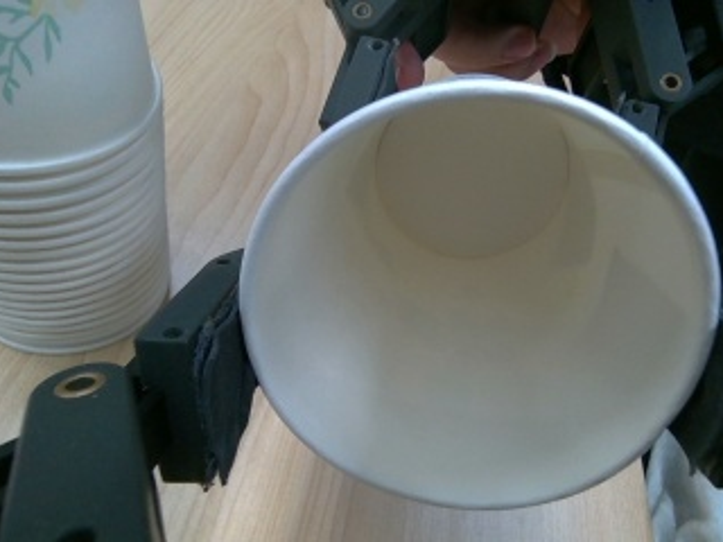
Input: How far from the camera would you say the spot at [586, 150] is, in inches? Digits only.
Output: 3.8
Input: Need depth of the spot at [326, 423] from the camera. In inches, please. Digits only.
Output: 3.4
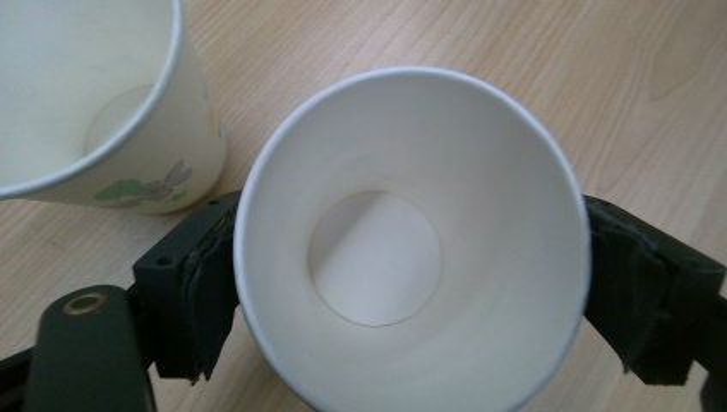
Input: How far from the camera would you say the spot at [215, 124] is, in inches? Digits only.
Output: 4.8
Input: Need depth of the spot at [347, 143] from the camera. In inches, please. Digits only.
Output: 3.9
